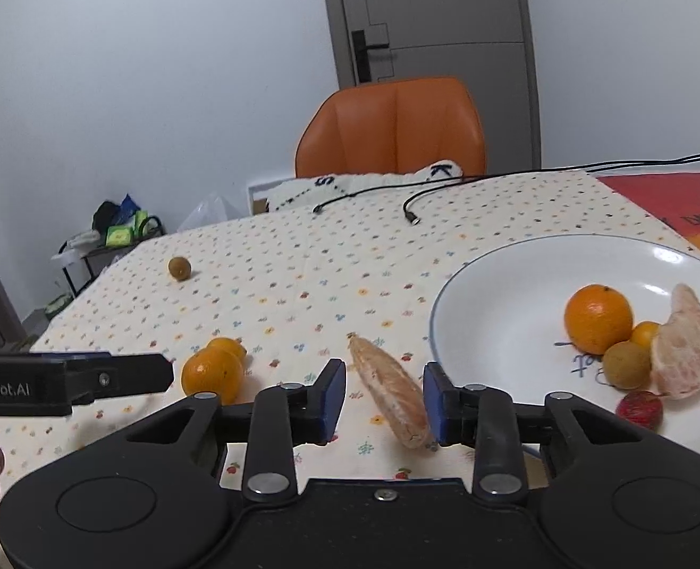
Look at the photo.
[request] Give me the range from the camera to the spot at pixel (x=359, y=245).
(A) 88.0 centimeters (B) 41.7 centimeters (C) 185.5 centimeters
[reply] B
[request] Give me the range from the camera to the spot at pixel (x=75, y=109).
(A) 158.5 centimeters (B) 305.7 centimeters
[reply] A
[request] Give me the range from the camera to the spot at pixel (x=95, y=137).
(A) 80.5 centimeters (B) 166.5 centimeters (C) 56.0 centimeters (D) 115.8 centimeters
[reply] B
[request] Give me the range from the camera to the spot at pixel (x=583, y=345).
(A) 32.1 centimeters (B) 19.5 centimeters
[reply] B
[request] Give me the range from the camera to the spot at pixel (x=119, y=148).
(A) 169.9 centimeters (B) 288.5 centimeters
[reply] A
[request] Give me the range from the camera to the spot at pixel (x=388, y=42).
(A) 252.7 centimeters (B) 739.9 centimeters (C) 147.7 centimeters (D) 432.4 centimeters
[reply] C
